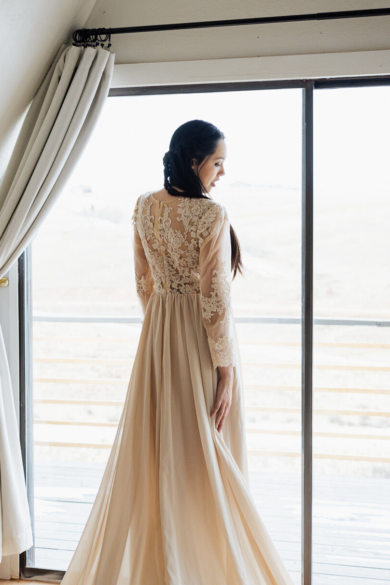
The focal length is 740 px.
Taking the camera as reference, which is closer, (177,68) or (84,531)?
(84,531)

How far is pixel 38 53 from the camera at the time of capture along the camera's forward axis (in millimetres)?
2949

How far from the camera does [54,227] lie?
4.03 m

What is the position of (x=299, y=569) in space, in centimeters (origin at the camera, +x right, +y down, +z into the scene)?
(45, 120, 320)

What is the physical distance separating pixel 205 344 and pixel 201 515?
552mm

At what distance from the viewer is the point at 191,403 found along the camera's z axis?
2.43 meters

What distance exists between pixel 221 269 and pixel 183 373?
0.36 meters

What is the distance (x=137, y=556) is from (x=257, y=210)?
200cm

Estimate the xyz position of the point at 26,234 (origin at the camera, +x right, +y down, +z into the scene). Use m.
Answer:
(-0.69, -0.24, 3.03)

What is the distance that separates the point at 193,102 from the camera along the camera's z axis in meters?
3.20

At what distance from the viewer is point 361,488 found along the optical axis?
4148 mm

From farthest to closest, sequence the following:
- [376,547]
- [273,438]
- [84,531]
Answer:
[273,438] > [376,547] > [84,531]

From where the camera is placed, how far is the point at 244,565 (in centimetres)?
231

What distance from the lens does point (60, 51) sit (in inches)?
122

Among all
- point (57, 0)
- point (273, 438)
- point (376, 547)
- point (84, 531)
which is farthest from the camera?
point (273, 438)

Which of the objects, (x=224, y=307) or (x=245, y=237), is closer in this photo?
(x=224, y=307)

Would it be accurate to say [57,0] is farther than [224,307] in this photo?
Yes

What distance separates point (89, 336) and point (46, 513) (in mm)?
1084

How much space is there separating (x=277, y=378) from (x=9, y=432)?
182cm

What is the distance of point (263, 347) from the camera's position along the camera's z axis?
4319mm

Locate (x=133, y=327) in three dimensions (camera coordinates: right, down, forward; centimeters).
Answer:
(-36, 21, 438)

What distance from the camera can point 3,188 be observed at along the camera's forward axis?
10.0 ft

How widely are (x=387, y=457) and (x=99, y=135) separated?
2.29m
